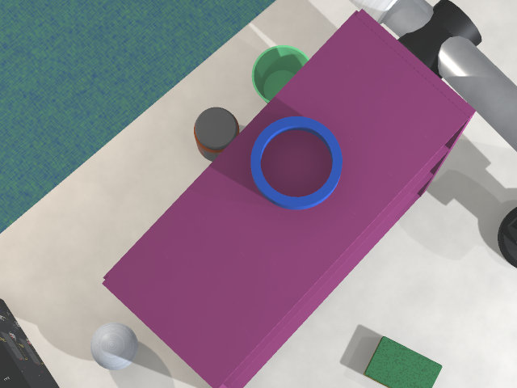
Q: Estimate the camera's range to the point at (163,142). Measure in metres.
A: 2.28
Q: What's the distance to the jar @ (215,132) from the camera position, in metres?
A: 2.17
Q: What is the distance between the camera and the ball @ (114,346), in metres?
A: 2.17
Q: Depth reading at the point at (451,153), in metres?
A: 2.27
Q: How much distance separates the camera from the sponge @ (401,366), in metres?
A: 2.19
